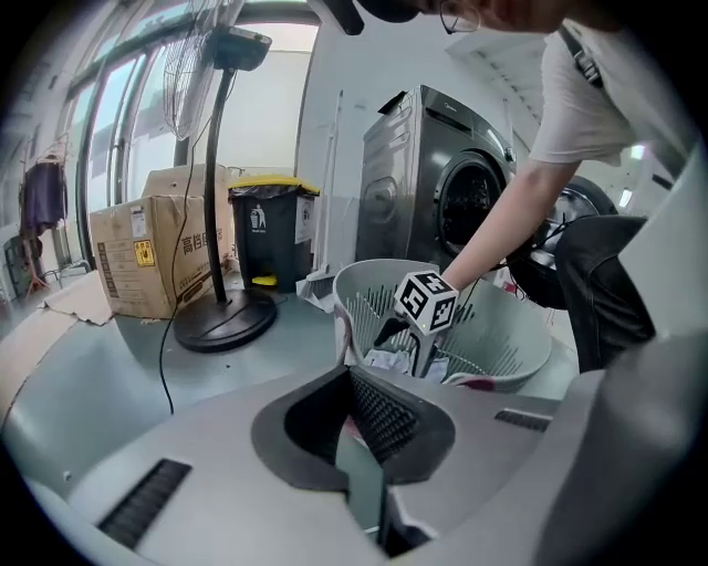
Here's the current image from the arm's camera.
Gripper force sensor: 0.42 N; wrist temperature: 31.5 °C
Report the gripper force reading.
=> 0.42 N
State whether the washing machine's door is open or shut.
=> Open
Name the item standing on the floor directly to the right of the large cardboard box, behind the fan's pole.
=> A dark bin with a yellow rim
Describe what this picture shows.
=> A wide-angle view past a gripper shows a person reaching into a pale laundry basket in front of a dark washing machine, with a bin, a cardboard box and a standing fan nearby.
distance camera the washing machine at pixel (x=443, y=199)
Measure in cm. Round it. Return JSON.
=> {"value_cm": 44}
